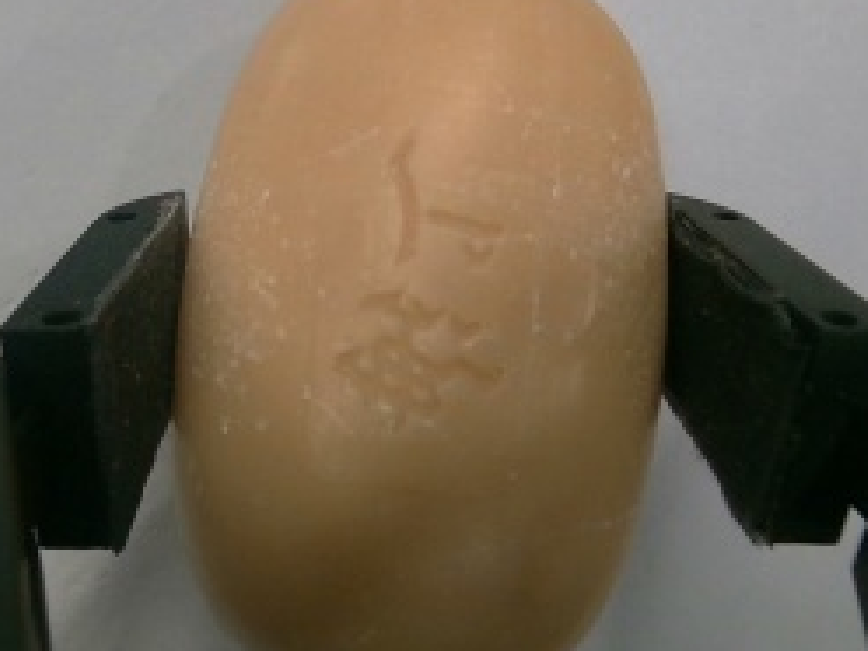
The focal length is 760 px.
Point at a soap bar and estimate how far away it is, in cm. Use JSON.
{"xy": [421, 344], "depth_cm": 7.8}
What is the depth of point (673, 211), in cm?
10.1
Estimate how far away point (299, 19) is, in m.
0.100
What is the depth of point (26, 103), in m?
0.122
